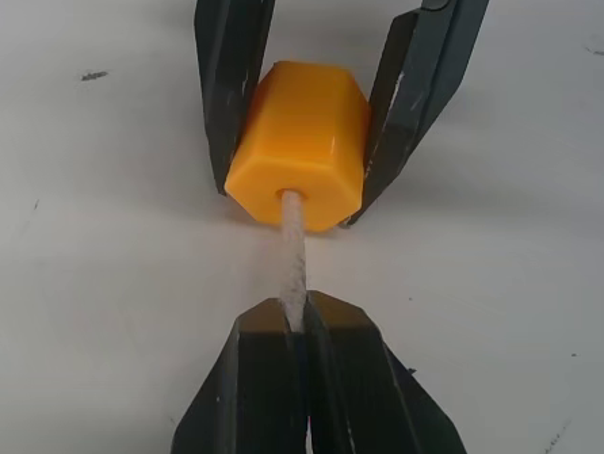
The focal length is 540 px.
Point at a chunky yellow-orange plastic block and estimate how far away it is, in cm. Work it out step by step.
Pixel: (301, 145)
Opposite edges: (243, 134), (363, 156)
Size in pixels = √((363 − 243)² + (156 − 134)²) = 122 px
Actual size ≈ 2.8 cm
Distance from the camera = focal length × actual size ÷ size in pixels = 540 × 2.8 ÷ 122 = 12.4 cm
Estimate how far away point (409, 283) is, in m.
0.130
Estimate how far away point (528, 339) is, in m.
0.125
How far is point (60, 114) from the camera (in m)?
0.153
